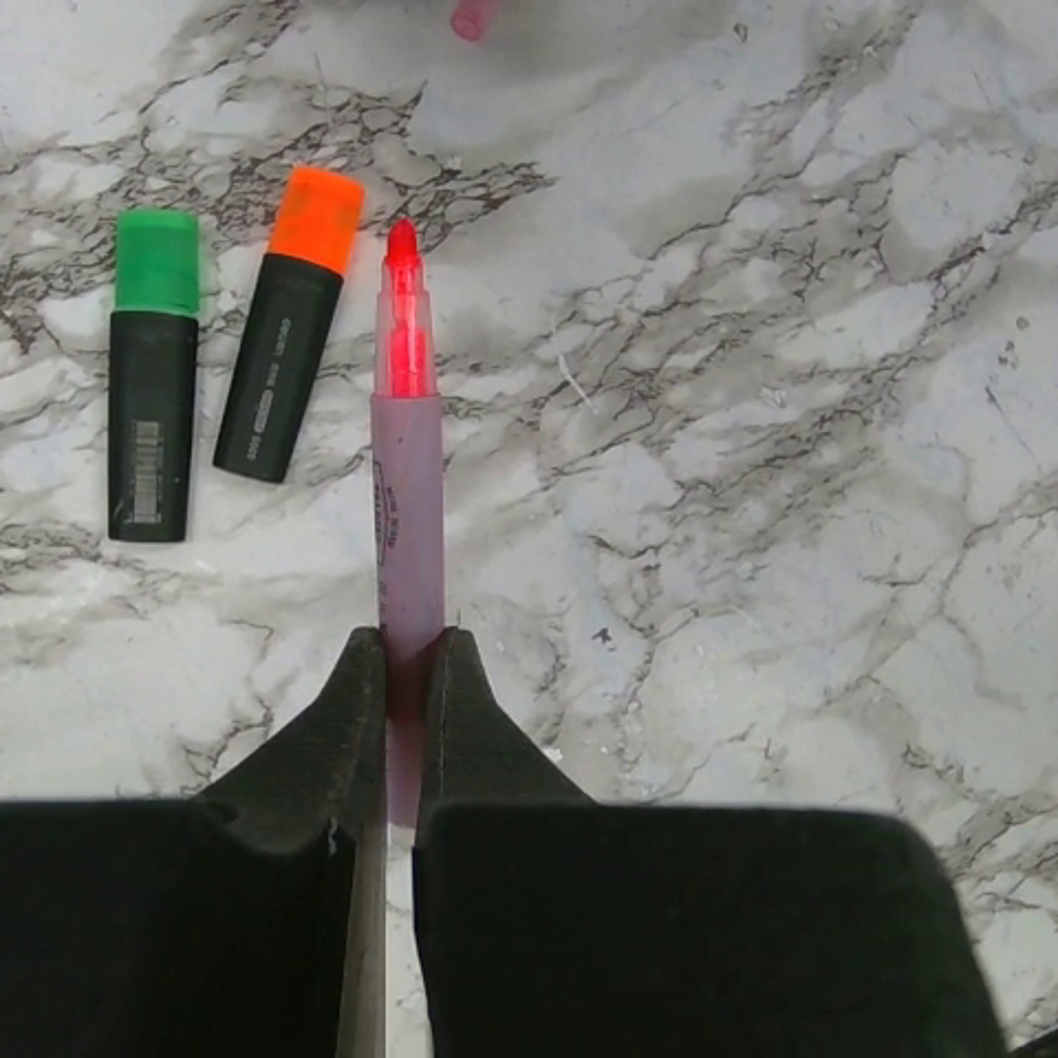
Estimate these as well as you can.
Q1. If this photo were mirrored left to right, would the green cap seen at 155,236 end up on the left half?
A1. no

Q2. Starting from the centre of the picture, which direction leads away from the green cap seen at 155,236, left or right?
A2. right

